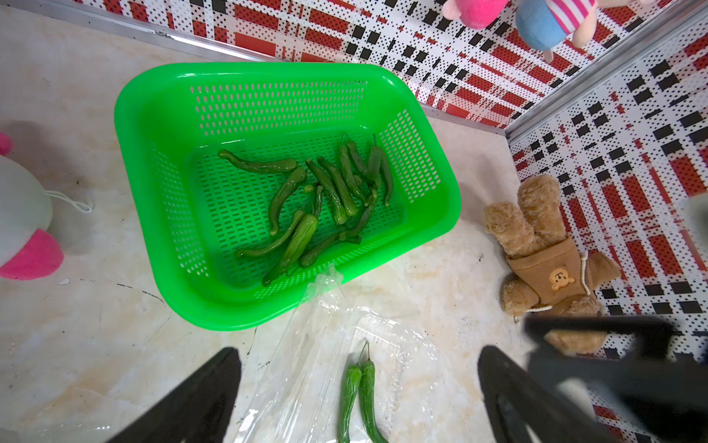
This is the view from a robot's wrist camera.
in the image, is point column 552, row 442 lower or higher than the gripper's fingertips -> lower
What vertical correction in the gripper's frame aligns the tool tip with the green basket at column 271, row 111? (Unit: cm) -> 5.6 centimetres up
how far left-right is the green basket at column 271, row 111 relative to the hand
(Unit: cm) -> 12.2 centimetres left
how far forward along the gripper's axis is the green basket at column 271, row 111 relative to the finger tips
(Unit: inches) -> roughly 12.5 inches
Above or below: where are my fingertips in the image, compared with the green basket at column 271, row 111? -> below
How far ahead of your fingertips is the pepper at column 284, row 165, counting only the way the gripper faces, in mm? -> roughly 294 millimetres
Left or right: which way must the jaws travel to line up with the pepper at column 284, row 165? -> left
